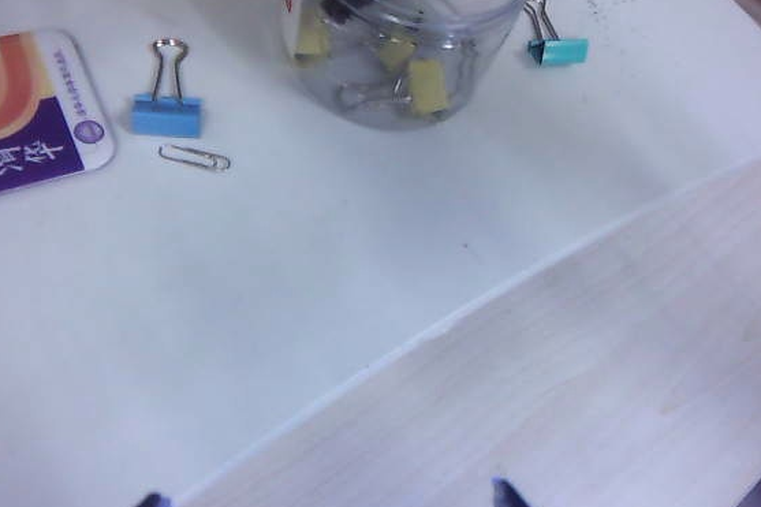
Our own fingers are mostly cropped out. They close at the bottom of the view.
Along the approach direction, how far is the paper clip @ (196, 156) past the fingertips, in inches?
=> 7 in
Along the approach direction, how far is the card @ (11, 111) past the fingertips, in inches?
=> 7 in
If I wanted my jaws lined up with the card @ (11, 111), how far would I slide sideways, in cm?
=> left 14 cm
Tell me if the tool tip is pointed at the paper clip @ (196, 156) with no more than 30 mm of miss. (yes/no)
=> no
